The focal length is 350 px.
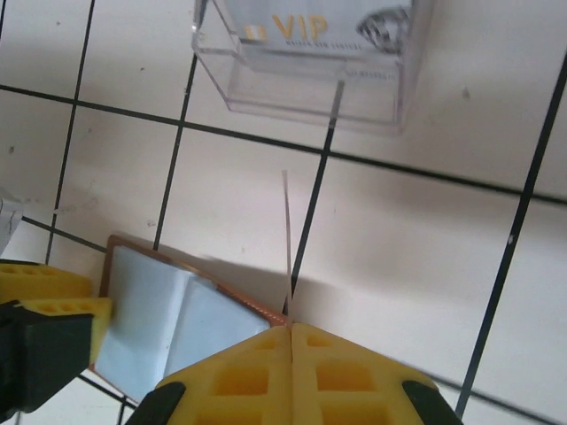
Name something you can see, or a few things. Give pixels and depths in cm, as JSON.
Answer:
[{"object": "holder", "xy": [168, 324], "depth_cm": 22.4}, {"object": "VIP card", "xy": [306, 31], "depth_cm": 16.6}, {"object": "credit card", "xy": [287, 240], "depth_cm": 20.4}]

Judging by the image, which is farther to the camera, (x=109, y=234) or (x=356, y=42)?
(x=109, y=234)

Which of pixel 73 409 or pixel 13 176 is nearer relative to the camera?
pixel 73 409

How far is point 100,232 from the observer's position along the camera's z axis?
0.255 metres

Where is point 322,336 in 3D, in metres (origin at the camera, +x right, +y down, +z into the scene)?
(0.009, 0.028, 0.081)

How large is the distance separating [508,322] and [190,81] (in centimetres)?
22.6

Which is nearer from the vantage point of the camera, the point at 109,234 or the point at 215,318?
the point at 215,318

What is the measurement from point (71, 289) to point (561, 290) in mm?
287

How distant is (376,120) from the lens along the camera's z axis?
185 millimetres

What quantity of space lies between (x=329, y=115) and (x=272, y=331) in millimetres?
140

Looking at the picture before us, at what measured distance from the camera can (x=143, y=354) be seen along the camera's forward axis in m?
0.231

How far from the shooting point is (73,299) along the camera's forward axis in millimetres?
214

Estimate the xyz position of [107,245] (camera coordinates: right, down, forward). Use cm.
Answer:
(-12.7, 2.1, 25.3)

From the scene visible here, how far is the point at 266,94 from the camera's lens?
206 mm

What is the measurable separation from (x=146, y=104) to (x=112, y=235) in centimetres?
9.6

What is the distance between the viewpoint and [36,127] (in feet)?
0.911

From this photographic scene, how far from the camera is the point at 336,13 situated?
15.2 cm

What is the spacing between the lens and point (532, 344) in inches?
6.40
